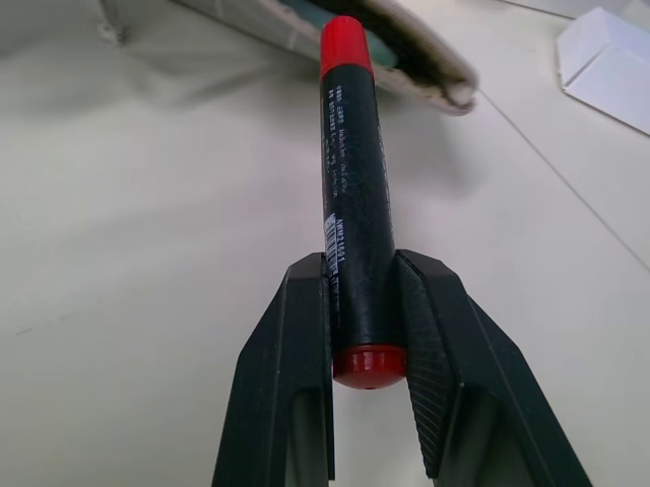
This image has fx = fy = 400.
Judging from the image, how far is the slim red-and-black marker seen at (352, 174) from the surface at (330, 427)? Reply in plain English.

About 6.1cm, straight-line.

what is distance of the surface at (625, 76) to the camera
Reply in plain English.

30.3cm or so.

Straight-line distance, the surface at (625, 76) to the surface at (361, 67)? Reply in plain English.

Best guess: 29.5cm.

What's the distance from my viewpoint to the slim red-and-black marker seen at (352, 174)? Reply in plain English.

Approximately 10.1cm.

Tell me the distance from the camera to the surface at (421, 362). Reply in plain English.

About 7.0cm from the camera.

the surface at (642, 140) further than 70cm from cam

No

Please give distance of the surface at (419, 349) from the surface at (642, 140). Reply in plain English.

approx 38.7cm

